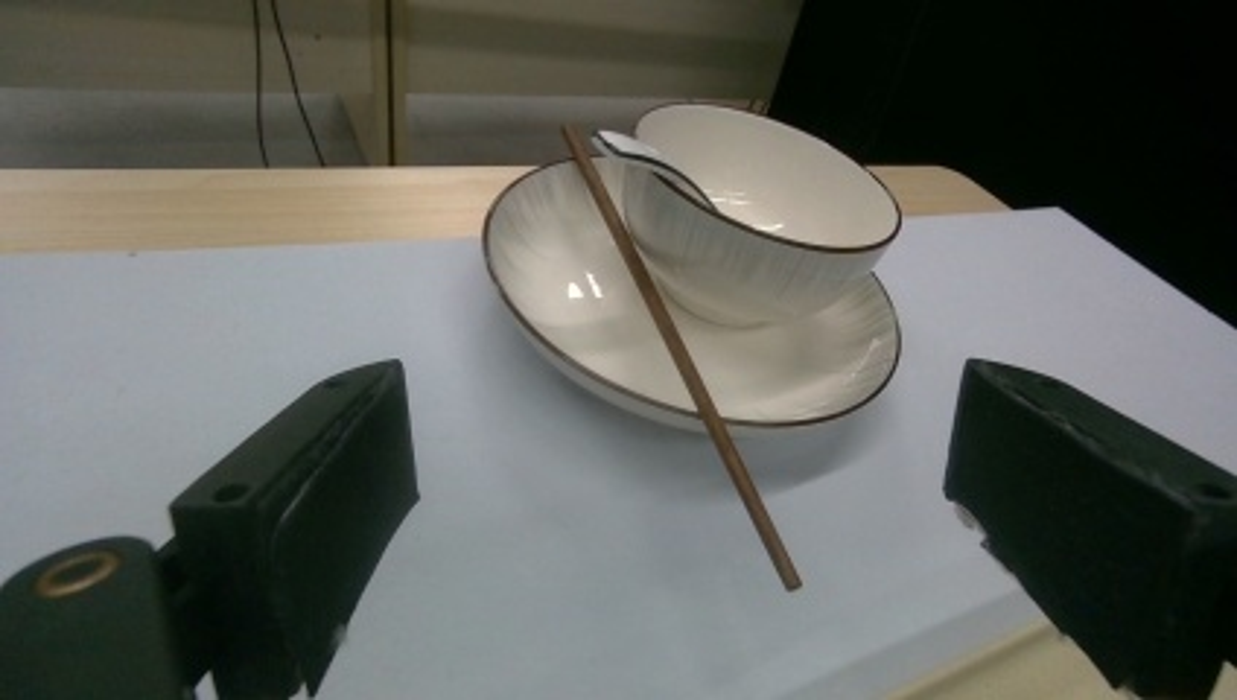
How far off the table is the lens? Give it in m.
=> It's 0.180 metres up.
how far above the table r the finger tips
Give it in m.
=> The tips are 0.100 metres up.
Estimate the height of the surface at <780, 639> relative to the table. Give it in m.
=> Its height is 0.000 metres.
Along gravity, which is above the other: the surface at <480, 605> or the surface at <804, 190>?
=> The surface at <804, 190> is higher.
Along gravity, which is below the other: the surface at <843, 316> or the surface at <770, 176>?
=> It's the surface at <843, 316>.
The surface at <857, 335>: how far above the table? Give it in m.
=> Its height is 0.020 metres.
